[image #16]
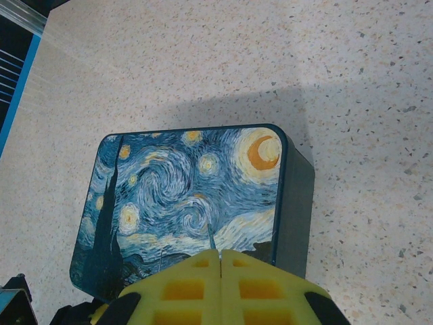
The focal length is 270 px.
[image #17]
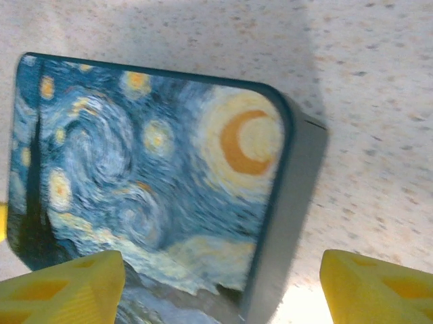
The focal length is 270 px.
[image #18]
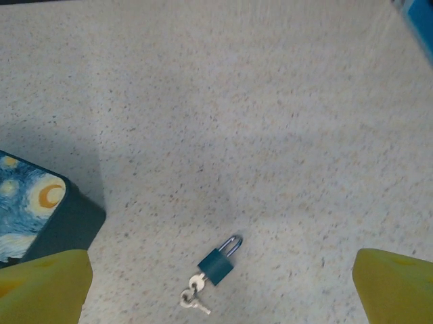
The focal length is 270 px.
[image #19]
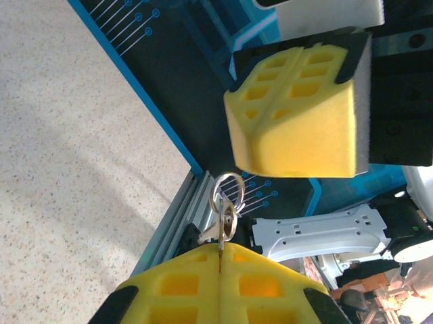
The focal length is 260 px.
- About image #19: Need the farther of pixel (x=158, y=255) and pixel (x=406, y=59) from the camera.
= pixel (x=158, y=255)
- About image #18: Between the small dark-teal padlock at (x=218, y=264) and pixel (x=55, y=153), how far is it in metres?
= 0.23
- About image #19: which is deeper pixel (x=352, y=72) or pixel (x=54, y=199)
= pixel (x=54, y=199)
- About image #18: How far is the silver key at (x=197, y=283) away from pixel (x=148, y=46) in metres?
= 0.33
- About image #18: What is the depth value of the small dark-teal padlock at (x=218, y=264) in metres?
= 0.24
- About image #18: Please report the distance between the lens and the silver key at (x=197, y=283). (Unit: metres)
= 0.24
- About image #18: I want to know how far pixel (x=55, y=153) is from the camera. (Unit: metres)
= 0.31
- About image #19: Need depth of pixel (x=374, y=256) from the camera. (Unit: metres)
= 0.38
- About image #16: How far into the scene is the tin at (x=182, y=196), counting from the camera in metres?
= 0.17
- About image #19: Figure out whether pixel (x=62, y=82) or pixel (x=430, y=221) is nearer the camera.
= pixel (x=430, y=221)
